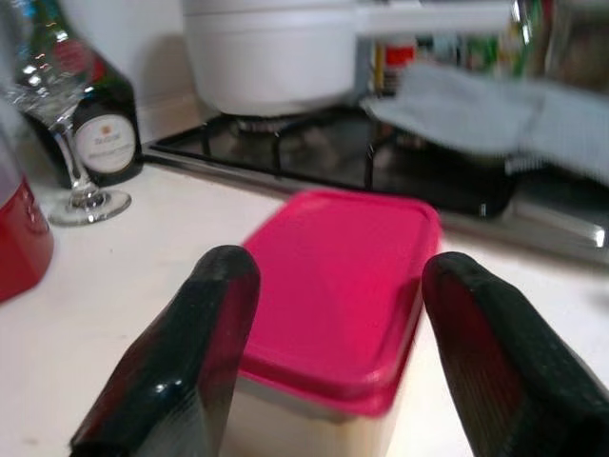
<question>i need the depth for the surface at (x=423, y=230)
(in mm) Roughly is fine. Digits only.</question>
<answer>146</answer>
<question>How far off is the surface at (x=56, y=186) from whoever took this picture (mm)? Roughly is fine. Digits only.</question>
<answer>358</answer>
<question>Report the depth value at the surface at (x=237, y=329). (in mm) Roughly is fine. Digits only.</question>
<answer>84</answer>
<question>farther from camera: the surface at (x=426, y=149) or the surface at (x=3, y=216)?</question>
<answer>surface at (x=426, y=149)</answer>
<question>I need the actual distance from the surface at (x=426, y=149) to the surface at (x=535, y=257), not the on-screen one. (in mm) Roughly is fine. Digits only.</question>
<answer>161</answer>
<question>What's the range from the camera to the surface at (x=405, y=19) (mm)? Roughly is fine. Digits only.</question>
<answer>411</answer>
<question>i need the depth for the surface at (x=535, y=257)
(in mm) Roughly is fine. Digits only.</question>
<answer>236</answer>
